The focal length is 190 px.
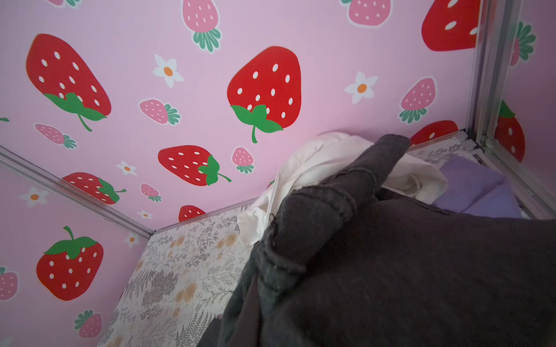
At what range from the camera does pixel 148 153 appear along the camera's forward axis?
58.9 centimetres

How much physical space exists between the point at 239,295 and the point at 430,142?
55.3cm

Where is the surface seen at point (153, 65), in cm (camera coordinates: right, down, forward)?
(-26.0, -20.7, 41.5)

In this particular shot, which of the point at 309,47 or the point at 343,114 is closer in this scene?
the point at 309,47

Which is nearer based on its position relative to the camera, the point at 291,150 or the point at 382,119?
the point at 382,119

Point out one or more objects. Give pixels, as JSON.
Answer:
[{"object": "cloth", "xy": [391, 255]}]

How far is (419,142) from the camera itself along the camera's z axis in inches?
19.03

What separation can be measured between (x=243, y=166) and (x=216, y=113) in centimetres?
16.9

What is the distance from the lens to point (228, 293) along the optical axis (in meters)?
0.489

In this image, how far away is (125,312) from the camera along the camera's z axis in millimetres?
647

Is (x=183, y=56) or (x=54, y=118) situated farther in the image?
(x=54, y=118)

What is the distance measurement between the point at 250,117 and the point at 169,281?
1.825ft

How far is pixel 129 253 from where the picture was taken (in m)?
0.832

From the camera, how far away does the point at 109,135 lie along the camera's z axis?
553 mm

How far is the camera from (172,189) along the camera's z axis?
696 millimetres

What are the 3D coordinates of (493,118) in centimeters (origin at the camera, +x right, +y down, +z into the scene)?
(44.9, -9.9, 40.0)

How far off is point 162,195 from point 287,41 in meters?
0.655

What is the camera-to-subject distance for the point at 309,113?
1.491 feet
